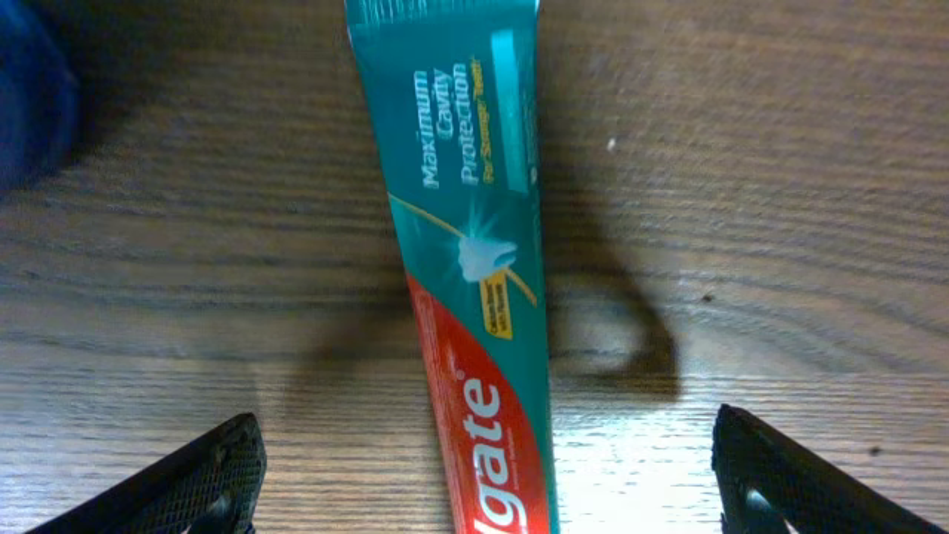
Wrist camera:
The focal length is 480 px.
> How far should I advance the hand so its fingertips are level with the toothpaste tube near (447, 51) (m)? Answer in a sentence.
Measured along the approach axis, the fingertips are short of the toothpaste tube near (447, 51) by 0.018 meters.
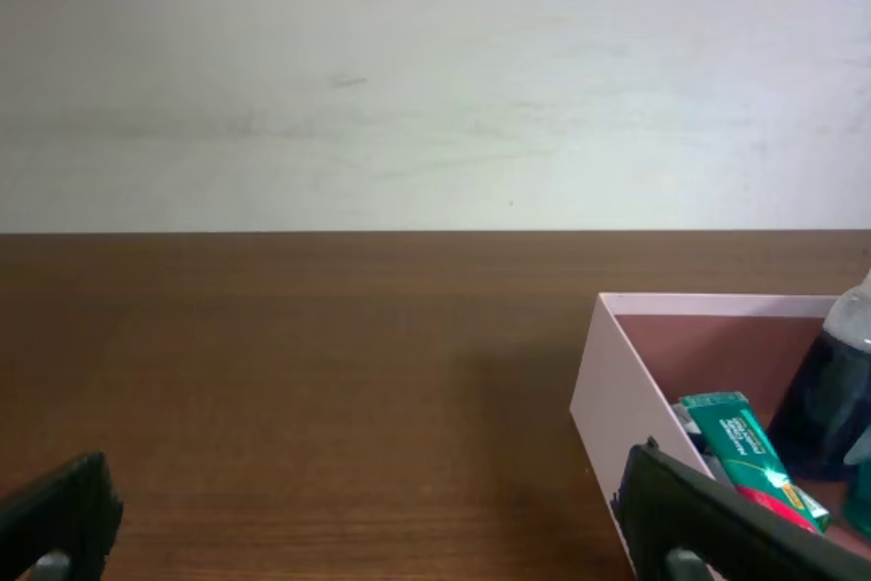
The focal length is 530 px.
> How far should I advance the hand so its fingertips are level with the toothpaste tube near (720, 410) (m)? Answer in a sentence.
Measured along the approach axis, the fingertips are short of the toothpaste tube near (720, 410) by 0.147 meters.
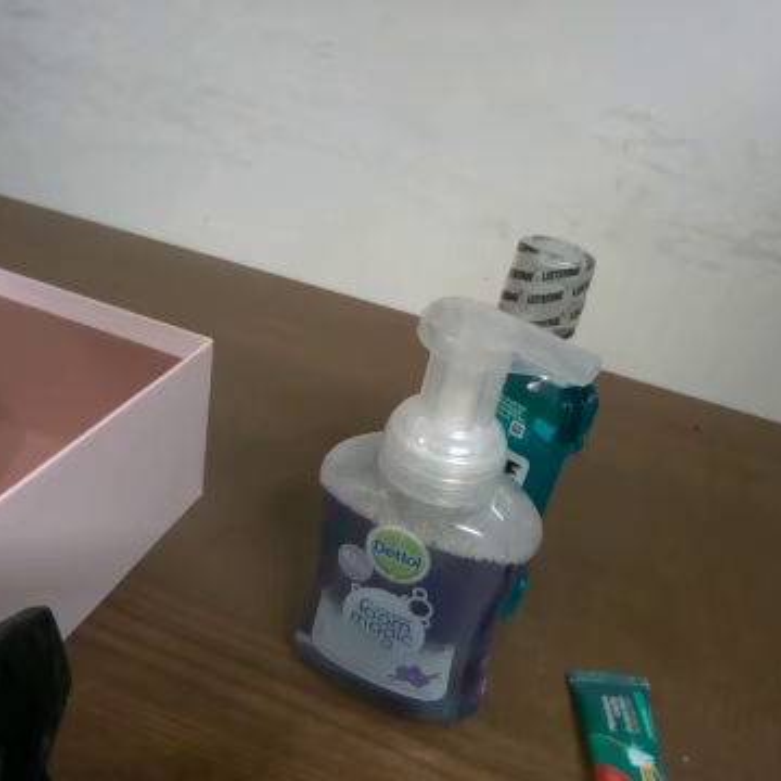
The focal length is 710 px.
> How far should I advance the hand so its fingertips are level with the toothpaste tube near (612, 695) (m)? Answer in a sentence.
Measured along the approach axis, the fingertips are short of the toothpaste tube near (612, 695) by 0.145 meters.
